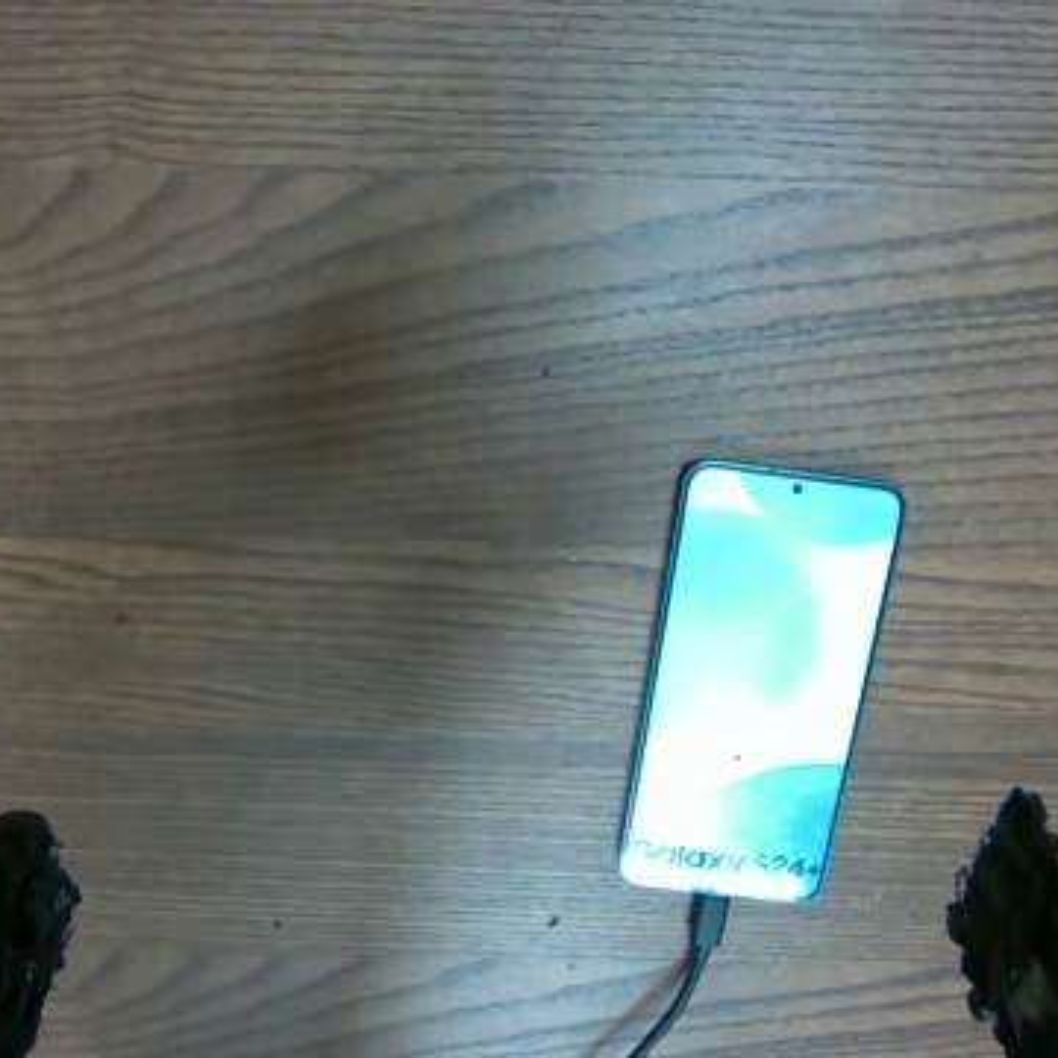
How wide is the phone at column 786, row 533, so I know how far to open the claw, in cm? 7.5 centimetres
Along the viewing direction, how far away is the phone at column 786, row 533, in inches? 12.6 inches
